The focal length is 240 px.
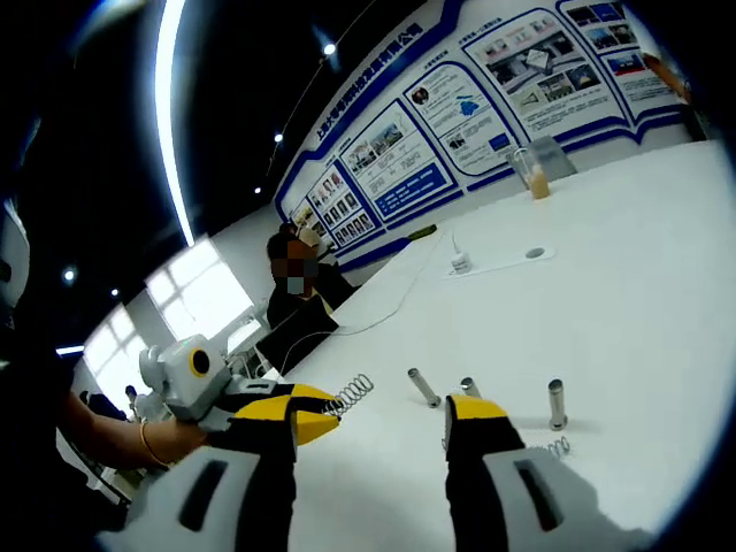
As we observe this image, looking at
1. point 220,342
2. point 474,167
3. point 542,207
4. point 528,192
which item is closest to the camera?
point 542,207

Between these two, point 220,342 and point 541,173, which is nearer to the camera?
point 541,173

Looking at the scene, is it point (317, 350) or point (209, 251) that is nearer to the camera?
point (317, 350)

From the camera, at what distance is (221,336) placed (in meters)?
3.81

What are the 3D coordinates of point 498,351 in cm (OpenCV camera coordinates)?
(15.6, 8.2, 26.1)

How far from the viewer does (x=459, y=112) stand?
160.5 cm

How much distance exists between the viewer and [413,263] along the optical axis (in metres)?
0.83

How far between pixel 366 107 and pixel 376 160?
2.129ft

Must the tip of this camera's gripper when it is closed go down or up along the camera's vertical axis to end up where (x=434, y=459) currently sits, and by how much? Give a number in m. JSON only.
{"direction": "down", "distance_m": 0.107}

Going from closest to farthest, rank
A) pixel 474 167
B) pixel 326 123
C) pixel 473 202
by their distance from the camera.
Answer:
pixel 474 167 → pixel 473 202 → pixel 326 123

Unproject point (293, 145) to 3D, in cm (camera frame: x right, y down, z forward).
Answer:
(-121.5, -215.6, 315.8)

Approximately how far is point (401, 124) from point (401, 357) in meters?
2.39

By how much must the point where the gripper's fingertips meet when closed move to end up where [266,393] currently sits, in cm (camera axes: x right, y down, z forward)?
(-10.7, 4.4, 7.5)

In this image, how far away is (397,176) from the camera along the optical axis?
2481 mm

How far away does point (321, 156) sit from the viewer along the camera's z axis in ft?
9.77

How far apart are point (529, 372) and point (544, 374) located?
0.062 feet

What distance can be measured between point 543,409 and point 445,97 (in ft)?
7.59

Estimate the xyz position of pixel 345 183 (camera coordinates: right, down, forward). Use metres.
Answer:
(-0.357, -1.355, 3.027)

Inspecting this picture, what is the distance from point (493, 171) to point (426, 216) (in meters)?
0.97

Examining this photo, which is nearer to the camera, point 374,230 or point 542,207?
point 542,207

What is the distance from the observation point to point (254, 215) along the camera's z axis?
450.1 centimetres

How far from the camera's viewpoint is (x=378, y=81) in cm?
180.4

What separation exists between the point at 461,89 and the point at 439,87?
0.683ft

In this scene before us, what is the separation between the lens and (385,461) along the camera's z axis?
8.26 inches

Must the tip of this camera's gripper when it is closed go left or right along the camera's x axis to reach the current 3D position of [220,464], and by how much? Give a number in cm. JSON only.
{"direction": "left", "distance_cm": 5.2}

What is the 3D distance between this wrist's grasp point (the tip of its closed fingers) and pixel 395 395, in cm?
20.6

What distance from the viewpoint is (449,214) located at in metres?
2.39
